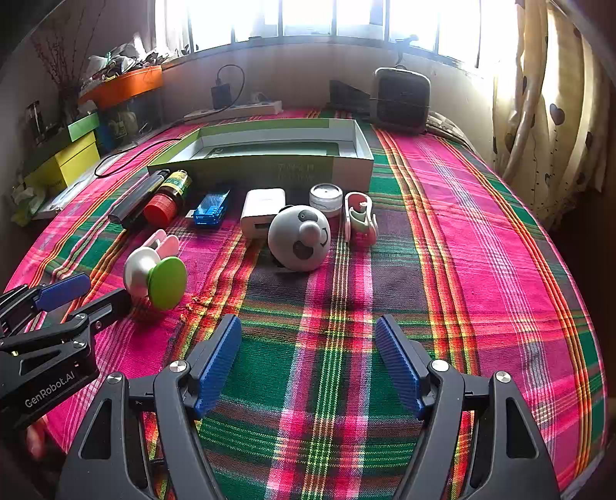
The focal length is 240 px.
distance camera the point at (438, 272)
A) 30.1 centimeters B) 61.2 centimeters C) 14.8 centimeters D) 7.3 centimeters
C
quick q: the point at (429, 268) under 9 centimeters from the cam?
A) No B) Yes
A
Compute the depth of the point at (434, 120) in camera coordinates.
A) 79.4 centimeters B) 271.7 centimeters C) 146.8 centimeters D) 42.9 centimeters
D
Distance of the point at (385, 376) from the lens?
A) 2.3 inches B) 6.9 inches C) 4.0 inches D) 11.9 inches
C
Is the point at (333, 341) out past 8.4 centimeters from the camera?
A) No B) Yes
B
